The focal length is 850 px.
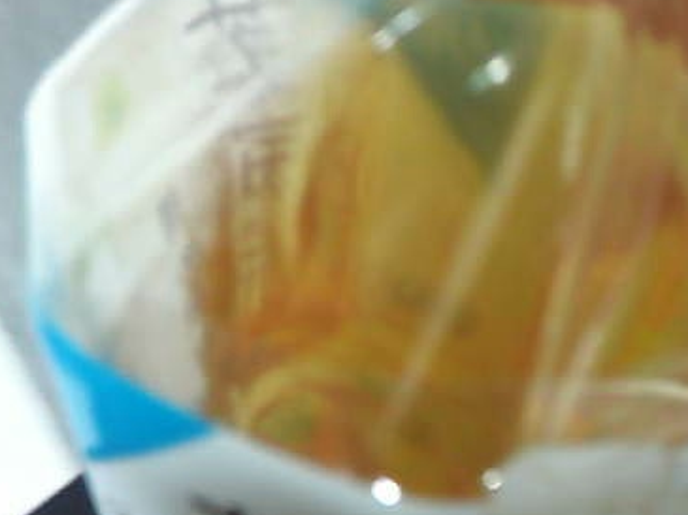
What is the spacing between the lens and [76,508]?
0.303 ft

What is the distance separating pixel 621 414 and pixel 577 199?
0.052m

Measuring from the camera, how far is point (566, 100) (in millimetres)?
209

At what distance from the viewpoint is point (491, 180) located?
21.7 centimetres

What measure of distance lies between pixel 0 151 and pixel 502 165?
0.549 meters

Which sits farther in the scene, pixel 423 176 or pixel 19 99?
pixel 19 99

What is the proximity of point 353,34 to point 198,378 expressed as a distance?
0.108 m

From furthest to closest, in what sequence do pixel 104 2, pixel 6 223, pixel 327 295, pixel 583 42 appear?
pixel 6 223 → pixel 104 2 → pixel 327 295 → pixel 583 42

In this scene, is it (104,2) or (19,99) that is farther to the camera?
(19,99)

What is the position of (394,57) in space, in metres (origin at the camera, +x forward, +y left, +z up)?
(0.239, -0.014, 0.057)

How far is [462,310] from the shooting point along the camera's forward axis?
0.718ft

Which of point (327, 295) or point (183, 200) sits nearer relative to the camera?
point (327, 295)

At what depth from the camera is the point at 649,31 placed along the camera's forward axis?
199 mm

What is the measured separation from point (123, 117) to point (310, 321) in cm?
9.5

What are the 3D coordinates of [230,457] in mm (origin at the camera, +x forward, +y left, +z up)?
(62, 8, -14)

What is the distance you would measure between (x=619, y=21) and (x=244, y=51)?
0.115 meters

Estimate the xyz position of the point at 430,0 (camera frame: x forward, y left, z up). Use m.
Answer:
(0.238, -0.025, 0.073)

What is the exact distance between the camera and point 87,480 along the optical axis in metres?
0.100

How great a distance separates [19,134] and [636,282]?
53.6cm

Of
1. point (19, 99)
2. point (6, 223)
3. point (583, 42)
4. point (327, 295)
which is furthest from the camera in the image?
point (6, 223)

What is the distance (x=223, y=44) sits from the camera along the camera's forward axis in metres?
0.267

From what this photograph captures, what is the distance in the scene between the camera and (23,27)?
0.584 metres

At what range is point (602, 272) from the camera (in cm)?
20.2
